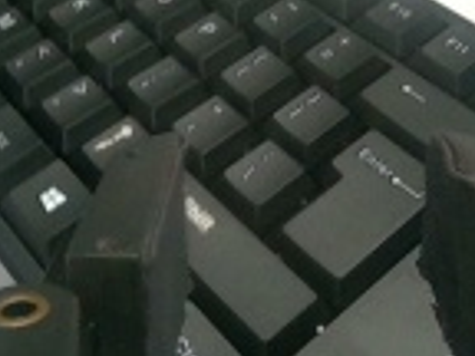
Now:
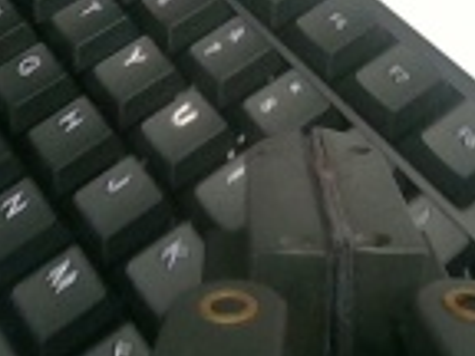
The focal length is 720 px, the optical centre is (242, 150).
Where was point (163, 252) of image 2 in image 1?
[74, 3]
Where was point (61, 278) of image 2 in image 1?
[5, 22]
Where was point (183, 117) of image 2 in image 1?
out of view
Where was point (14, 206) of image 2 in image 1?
out of view
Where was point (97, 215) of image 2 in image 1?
out of view
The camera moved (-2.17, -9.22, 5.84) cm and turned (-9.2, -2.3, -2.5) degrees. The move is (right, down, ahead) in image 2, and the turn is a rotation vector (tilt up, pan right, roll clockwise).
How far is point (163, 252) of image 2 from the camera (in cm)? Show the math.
Same point in image 1: (74, 3)
Lens distortion: small
With the camera's turn undone = (74, 3) rotated by (9.2, 2.3, 2.5) degrees = (106, -128)
Disparity in y = -128 - 252 = -380 px
Pixels from centre = -128 - 150 = -278 px
Depth = (focal length * move down - pixels from centre * move ahead) / disparity = (720 * (-9.22) - (-278) * 5.84) / (-380) = (-6638.4 - (-1623.52)) / (-380) = -5014.88 / (-380) = 13.2 cm
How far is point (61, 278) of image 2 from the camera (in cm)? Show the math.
Same point in image 1: (5, 22)
Lens distortion: small
With the camera's turn undone = (5, 22) rotated by (9.2, 2.3, 2.5) degrees = (36, -110)
Disparity in y = -110 - 278 = -388 px
Pixels from centre = -110 - 150 = -260 px
Depth = (focal length * move down - pixels from centre * move ahead) / disparity = (720 * (-9.22) - (-260) * 5.84) / (-388) = (-6638.4 - (-1518.4)) / (-388) = -5120 / (-388) = 13.2 cm
